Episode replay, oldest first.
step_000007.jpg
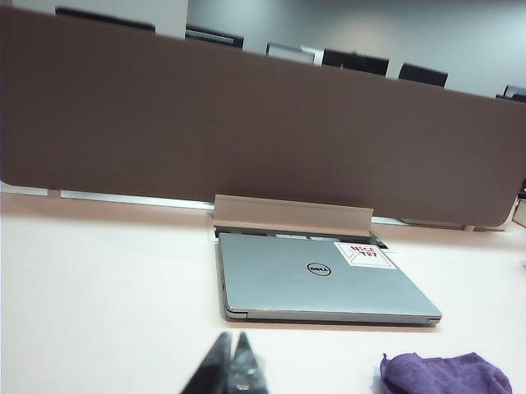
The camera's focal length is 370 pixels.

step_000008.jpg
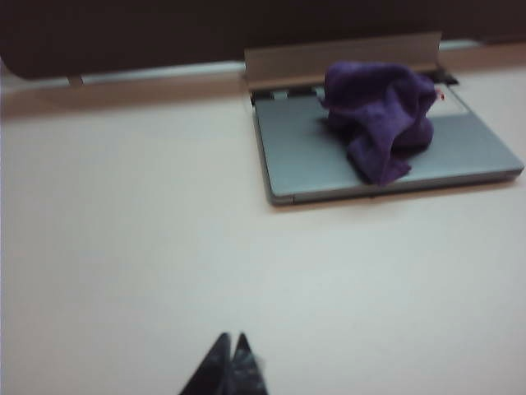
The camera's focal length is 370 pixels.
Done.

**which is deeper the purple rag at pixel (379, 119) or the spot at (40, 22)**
spot at (40, 22)

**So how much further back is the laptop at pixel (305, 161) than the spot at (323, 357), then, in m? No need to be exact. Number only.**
0.16

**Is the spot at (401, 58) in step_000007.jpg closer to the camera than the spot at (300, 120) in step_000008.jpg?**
No

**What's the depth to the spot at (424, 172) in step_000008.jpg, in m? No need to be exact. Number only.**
0.47

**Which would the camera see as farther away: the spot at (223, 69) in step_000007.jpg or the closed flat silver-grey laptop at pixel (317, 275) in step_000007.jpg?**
spot at (223, 69) in step_000007.jpg

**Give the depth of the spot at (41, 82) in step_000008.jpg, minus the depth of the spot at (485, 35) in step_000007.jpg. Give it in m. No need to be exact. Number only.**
-3.31

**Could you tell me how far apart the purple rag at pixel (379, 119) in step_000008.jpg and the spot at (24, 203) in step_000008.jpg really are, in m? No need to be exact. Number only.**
0.45

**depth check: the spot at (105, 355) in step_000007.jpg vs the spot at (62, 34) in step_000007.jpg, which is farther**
spot at (62, 34) in step_000007.jpg

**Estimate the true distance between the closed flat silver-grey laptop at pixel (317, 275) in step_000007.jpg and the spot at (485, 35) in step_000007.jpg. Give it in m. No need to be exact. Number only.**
4.50

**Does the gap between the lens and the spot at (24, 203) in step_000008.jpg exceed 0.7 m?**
No

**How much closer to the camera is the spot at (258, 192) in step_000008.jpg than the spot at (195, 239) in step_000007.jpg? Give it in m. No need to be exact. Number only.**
0.21

